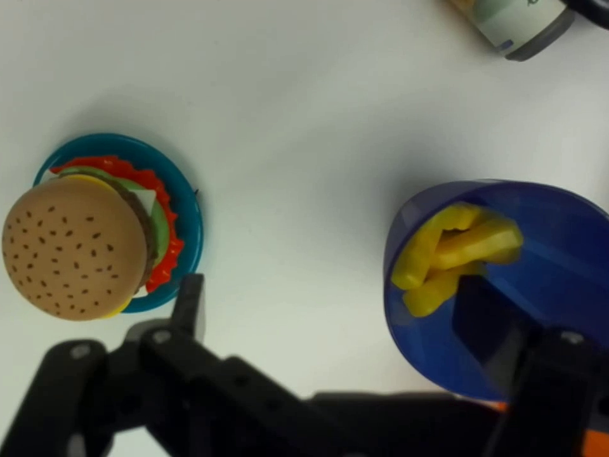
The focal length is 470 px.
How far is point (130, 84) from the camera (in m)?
0.237
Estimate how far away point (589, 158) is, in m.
0.211
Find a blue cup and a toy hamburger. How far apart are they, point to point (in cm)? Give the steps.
Blue cup: pixel (569, 283), depth ~ 17.3 cm
Toy hamburger: pixel (93, 246), depth ~ 19.2 cm
Gap in the image plane ~ 18.3 cm
Depth gap = 19.2 - 17.3 = 1.9 cm
Distance = sqrt(gap in the image plane**2 + depth gap**2) = sqrt(18.3**2 + 1.9**2) = 18.4 cm
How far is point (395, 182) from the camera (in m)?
0.228
